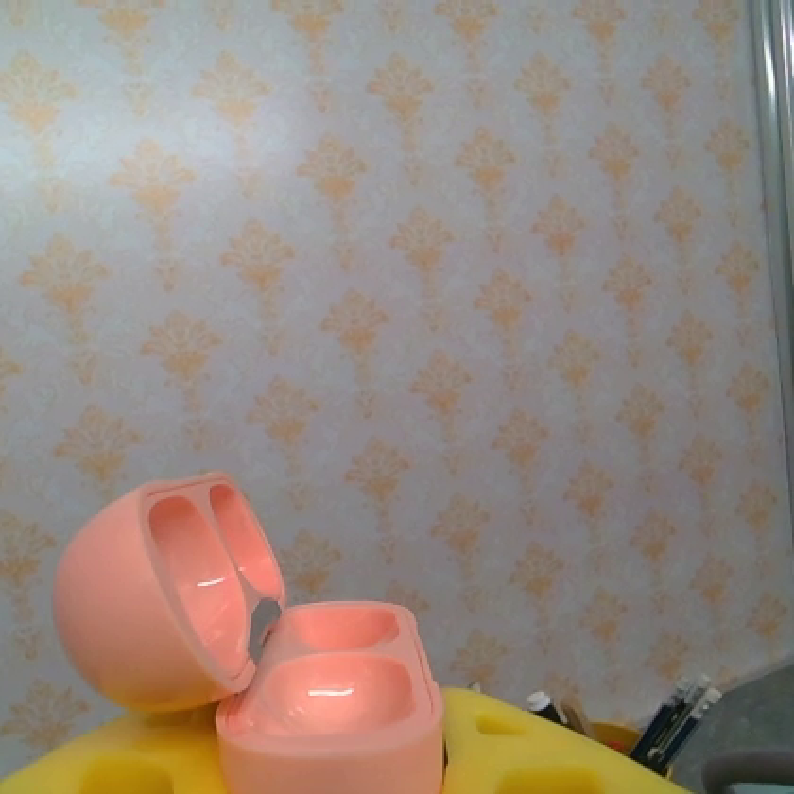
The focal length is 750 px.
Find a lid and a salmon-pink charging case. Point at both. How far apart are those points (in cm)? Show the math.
Lid: pixel (161, 596), depth ~ 6.4 cm
Salmon-pink charging case: pixel (322, 747), depth ~ 6.1 cm
Offset across the image ~ 1.8 cm
Depth offset = 6.4 - 6.1 = 0.3 cm
Distance = sqrt(offset across the image**2 + depth offset**2) = sqrt(1.8**2 + 0.3**2) = 1.8 cm
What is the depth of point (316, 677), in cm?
7.6
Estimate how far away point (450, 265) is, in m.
0.633
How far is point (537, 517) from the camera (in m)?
0.680
